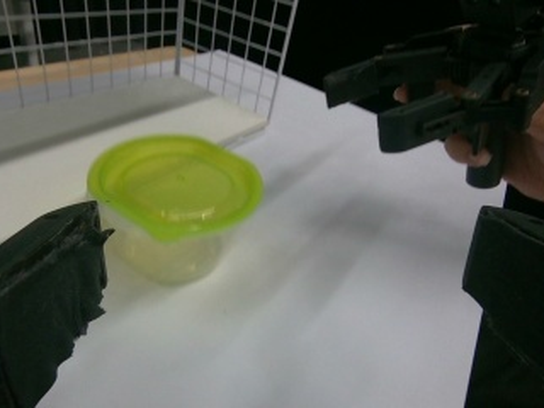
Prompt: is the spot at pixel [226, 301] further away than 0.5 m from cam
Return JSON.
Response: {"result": false}

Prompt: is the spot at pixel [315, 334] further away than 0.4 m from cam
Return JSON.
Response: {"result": false}

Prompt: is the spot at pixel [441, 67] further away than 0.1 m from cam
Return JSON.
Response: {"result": true}

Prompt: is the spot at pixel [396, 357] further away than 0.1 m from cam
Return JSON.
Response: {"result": true}

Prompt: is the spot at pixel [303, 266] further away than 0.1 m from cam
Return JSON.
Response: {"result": true}

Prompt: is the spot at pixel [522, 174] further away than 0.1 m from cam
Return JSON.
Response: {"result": true}

